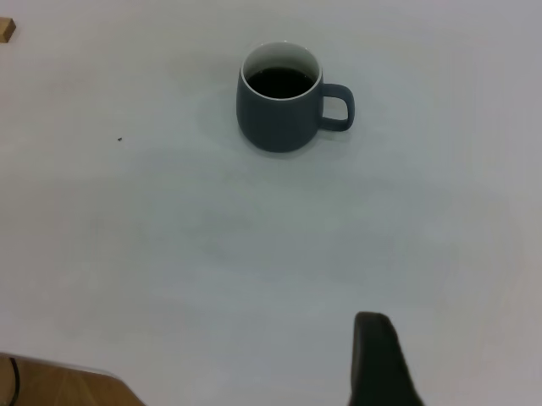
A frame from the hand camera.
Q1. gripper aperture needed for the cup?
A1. 4.0 inches

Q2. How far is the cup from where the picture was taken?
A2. 20.0 inches

